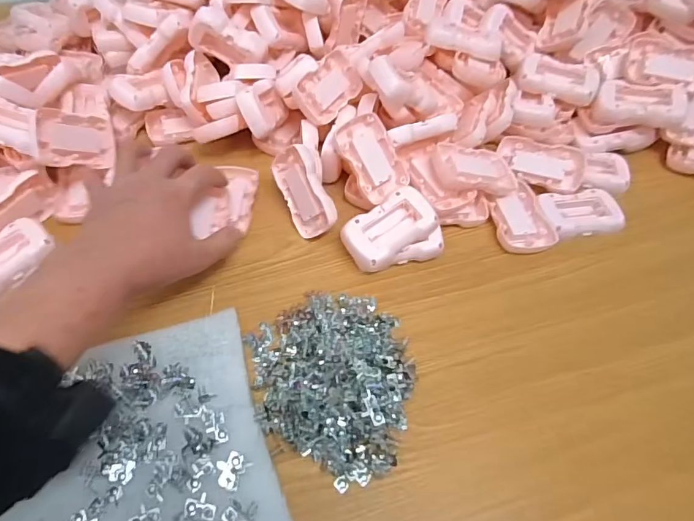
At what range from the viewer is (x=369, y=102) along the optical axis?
19.48 inches

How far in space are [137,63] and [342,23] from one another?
26.3 cm

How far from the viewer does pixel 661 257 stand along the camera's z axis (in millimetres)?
492

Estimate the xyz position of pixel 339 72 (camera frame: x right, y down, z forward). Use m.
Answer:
(-0.009, -0.213, 0.494)

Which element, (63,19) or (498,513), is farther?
(63,19)

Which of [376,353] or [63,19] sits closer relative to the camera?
[376,353]

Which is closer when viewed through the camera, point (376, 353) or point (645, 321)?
point (376, 353)

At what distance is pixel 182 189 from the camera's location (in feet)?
1.182

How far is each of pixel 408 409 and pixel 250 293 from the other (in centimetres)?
16.6

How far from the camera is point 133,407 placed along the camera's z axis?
33.6 centimetres

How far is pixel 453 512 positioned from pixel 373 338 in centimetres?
13.1

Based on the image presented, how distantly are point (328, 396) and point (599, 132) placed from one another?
1.494 feet

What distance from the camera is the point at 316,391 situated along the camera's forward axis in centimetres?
35.2

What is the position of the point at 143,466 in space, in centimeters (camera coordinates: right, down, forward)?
(-14.6, 14.5, 32.0)

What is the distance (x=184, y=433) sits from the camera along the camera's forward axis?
13.18 inches

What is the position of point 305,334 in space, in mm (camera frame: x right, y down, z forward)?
(-38, 62, 388)

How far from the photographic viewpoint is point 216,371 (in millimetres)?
362

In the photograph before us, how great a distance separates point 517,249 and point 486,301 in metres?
0.070

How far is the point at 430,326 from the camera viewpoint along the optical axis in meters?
0.430

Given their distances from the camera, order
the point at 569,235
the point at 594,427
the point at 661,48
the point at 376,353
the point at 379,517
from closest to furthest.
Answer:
the point at 379,517 → the point at 376,353 → the point at 594,427 → the point at 569,235 → the point at 661,48

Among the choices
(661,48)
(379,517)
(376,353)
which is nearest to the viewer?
(379,517)

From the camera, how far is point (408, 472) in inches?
13.89

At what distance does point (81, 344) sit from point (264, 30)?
39.9 cm
